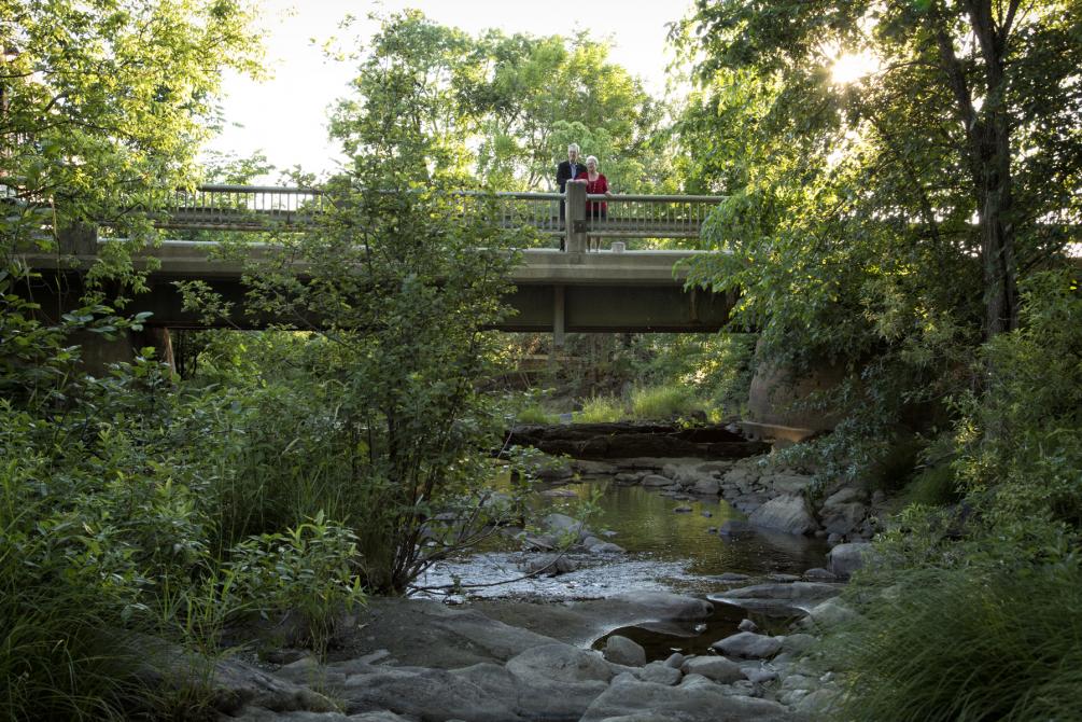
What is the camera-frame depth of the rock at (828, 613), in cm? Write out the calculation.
Opposite edges: (803, 624), (849, 605)
True size parallel to the image plane ≈ 28.0 cm
Size in the image = √((849 − 803)² + (624 − 605)²) = 50 px
Focal length ≈ 1040 px
Distance = focal length × true size ÷ size in the image = 1040 × 28.0 ÷ 50 = 582.4 cm
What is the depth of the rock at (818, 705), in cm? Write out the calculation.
Opposite edges: (796, 704), (839, 704)
True size parallel to the image plane ≈ 17.1 cm
Size in the image = 839 − 796 = 43 px
Distance = focal length × true size ÷ size in the image = 1040 × 17.1 ÷ 43 = 413.6 cm
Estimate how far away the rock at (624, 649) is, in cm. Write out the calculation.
Opposite edges: (603, 647), (646, 662)
True size parallel to the image plane ≈ 29.1 cm
Size in the image = √((646 − 603)² + (662 − 647)²) = 46 px
Distance = focal length × true size ÷ size in the image = 1040 × 29.1 ÷ 46 = 657.9 cm
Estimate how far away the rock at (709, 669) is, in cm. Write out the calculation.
Opposite edges: (686, 660), (744, 677)
True size parallel to the image plane ≈ 35.4 cm
Size in the image = √((744 − 686)² + (677 − 660)²) = 60 px
Distance = focal length × true size ÷ size in the image = 1040 × 35.4 ÷ 60 = 613.6 cm
